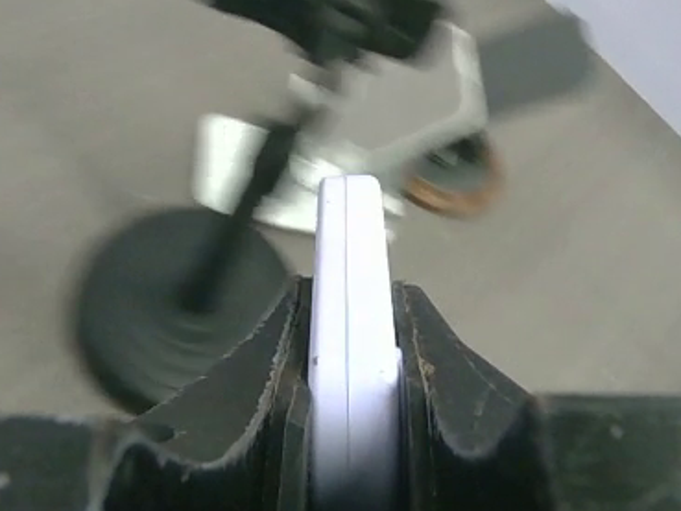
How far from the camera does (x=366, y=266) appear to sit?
0.382ft

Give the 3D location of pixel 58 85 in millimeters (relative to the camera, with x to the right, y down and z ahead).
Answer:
(-154, -93, 396)

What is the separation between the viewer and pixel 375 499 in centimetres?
9.1

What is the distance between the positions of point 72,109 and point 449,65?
0.667ft

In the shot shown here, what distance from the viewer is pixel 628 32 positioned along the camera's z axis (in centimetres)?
63.5

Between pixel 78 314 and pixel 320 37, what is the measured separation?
18.7 centimetres

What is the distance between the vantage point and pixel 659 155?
1.890 feet

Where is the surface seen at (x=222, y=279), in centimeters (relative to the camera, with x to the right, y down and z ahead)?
(-5.2, 1.0, 32.4)

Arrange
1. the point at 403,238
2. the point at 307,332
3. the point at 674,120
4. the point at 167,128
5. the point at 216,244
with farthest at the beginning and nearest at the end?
the point at 674,120, the point at 403,238, the point at 167,128, the point at 216,244, the point at 307,332

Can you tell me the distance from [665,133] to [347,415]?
585mm

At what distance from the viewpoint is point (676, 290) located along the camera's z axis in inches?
19.94

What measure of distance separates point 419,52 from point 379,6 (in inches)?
0.99

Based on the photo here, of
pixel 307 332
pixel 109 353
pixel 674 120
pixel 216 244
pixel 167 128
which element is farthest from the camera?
pixel 674 120

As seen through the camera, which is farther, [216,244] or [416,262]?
[416,262]

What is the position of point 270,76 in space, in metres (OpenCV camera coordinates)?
(-0.044, -0.114, 0.457)

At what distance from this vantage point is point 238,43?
46.0cm

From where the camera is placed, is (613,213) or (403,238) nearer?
(403,238)

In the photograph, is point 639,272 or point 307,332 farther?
point 639,272

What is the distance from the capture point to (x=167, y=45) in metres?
0.437

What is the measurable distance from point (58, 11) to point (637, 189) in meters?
0.423

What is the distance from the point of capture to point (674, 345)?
0.480 meters

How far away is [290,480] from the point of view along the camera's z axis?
75 mm

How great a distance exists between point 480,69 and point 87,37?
22.9cm
